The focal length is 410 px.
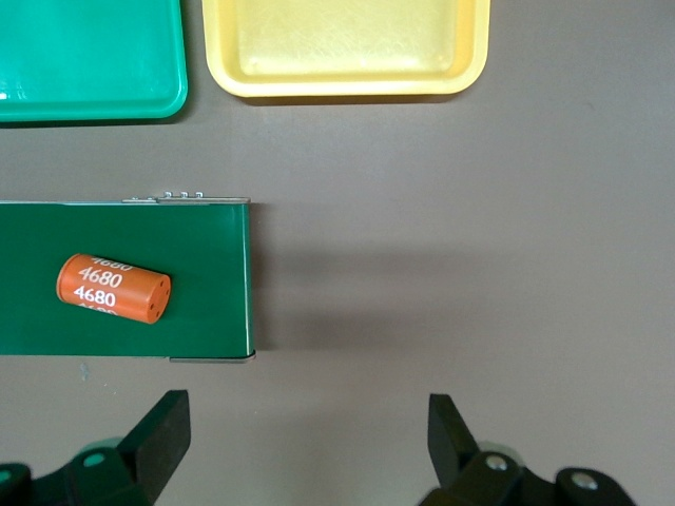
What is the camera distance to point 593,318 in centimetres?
45.9

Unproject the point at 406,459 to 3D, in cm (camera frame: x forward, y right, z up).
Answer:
(49.7, 8.2, -25.1)

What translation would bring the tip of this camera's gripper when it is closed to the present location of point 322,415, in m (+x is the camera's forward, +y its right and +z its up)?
(0.322, -0.010, -0.133)

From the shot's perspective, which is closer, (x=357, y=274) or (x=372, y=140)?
(x=372, y=140)

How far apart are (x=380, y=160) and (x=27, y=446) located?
546 mm

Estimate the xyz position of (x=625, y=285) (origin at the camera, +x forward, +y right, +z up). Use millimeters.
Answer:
(452, 319, -34)

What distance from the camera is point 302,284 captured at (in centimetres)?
45.3

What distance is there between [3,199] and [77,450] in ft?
1.019

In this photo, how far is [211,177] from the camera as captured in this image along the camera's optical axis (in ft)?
1.415

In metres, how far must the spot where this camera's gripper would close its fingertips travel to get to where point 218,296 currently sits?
0.249

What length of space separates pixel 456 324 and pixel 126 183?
39.3 cm

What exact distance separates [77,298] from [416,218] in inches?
13.24

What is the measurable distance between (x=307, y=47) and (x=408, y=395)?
1.300 feet

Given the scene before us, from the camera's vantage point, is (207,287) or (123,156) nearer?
(207,287)

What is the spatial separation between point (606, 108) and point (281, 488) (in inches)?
22.52

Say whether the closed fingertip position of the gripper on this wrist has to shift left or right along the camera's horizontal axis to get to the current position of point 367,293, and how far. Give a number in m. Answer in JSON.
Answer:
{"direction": "right", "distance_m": 0.041}

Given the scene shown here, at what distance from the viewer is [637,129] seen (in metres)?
0.419

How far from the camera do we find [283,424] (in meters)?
0.489

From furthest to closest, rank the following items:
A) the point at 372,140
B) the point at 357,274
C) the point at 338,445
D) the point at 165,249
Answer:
the point at 338,445
the point at 357,274
the point at 372,140
the point at 165,249

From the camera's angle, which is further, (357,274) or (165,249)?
(357,274)

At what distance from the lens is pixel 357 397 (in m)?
0.481

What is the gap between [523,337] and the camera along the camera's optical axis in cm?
46.4

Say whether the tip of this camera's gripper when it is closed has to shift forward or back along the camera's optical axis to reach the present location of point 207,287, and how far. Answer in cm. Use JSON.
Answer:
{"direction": "forward", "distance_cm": 22.3}

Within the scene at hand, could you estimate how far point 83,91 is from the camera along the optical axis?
412 mm

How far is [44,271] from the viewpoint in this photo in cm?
38.1

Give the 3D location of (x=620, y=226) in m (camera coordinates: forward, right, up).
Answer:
(0.439, 0.305, 0.031)

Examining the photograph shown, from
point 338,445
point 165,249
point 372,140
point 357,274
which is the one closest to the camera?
point 165,249
